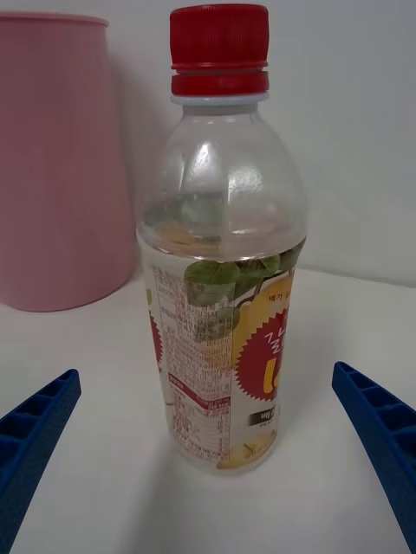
1. depth from camera for the pink bin near x=60, y=164
(in centimeters)
25 cm
2. Does point x=222, y=272 or point x=275, y=518 sit farther from the camera?
Point x=275, y=518
